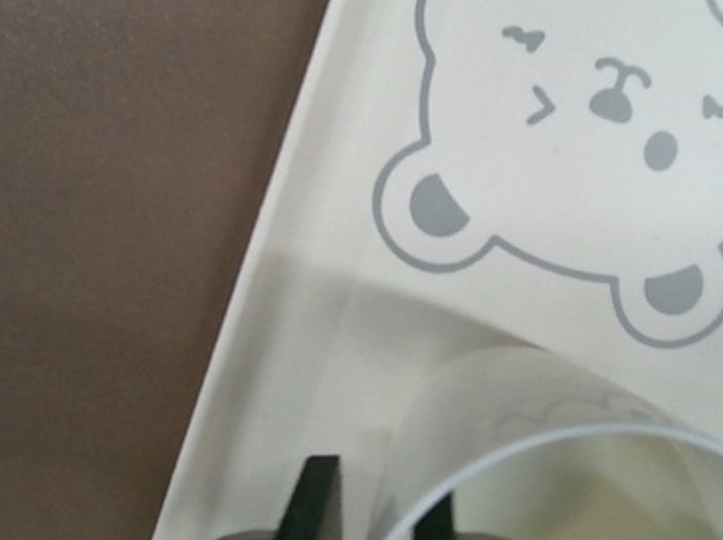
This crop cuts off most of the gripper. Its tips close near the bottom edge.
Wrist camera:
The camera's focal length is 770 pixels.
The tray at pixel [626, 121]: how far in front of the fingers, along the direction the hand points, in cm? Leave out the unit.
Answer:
2.8
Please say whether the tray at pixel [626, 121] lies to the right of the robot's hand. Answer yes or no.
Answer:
Yes
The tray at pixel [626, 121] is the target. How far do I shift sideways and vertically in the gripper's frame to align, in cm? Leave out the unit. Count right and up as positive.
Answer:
[5.9, 8.9]
